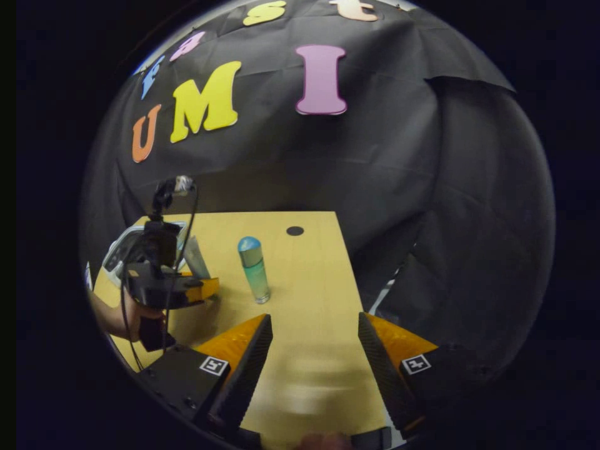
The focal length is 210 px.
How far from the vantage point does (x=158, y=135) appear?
62.8cm

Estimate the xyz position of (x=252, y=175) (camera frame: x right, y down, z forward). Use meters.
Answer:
(-0.178, -0.213, 0.746)

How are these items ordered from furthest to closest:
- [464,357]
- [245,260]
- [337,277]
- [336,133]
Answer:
[336,133]
[337,277]
[245,260]
[464,357]

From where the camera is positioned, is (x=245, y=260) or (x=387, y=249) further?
(x=387, y=249)

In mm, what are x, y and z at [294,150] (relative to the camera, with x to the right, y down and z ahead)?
(-21, -303, 690)

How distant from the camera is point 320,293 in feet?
1.41

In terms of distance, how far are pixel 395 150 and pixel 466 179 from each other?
0.954 feet

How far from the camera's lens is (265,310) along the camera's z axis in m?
0.39

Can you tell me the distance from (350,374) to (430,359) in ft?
0.92

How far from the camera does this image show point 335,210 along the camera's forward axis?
806mm

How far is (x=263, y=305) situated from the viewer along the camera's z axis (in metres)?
0.40

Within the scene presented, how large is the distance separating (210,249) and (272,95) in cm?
62.4

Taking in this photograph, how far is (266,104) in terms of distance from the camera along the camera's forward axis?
604mm

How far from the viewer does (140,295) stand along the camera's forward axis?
17.4 centimetres

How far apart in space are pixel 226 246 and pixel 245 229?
114 millimetres

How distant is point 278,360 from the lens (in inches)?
10.92

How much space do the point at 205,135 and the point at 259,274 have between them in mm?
662

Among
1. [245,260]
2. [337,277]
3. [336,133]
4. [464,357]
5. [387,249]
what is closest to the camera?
[464,357]

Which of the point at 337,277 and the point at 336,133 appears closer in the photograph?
the point at 337,277

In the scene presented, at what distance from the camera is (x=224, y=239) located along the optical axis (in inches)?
24.97

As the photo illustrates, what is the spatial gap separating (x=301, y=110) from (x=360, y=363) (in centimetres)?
79.2

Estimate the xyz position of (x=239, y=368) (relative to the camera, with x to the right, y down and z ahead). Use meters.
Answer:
(-0.030, 0.074, 0.070)
